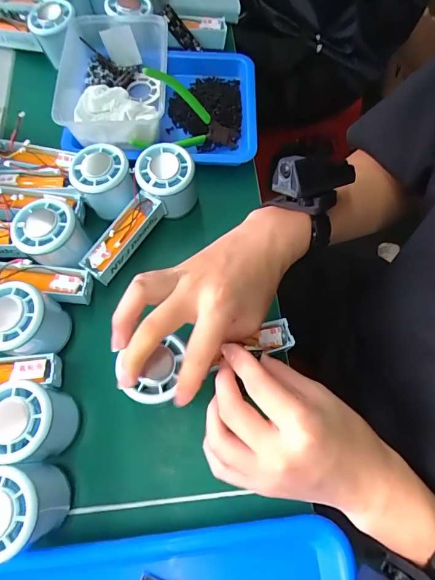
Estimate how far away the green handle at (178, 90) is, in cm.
40.5
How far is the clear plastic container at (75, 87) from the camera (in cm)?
42.8
